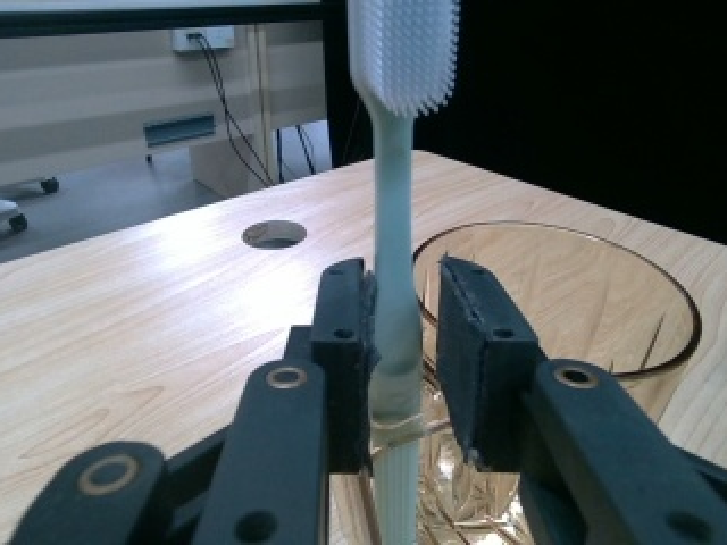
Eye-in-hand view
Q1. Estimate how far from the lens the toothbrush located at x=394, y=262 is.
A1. It's about 9 cm away.

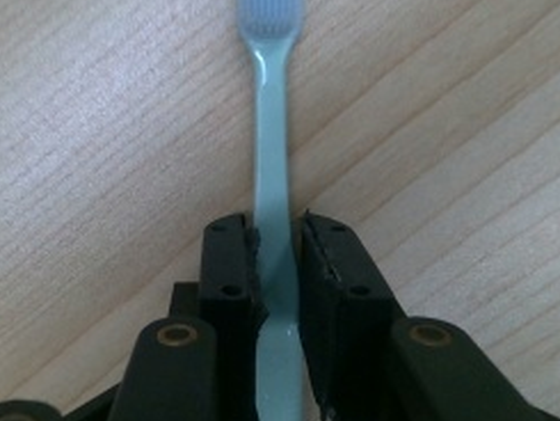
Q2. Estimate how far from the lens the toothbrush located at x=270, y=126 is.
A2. It's about 10 cm away.

